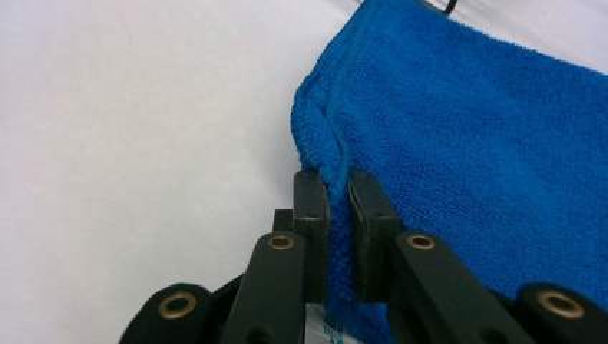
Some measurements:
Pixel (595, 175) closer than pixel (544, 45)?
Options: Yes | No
Yes

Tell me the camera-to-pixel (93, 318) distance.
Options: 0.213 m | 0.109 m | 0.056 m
0.109 m

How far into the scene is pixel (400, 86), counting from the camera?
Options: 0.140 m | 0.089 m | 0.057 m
0.140 m

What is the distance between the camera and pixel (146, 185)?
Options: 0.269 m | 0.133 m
0.133 m

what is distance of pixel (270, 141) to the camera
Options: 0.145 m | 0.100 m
0.145 m

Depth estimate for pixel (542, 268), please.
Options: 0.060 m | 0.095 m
0.095 m

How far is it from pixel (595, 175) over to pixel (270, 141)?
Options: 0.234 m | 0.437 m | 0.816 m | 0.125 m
0.125 m

